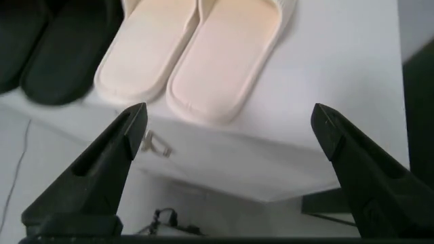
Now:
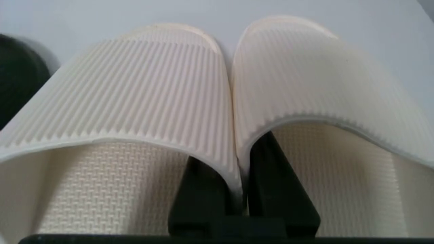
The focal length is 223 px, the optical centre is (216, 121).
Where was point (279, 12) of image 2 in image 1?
out of view
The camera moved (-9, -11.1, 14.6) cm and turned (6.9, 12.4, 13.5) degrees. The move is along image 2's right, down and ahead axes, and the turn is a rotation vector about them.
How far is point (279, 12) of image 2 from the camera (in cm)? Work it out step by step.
Match in image 1: out of view, so can't triangulate
Depth: about 18.8 cm
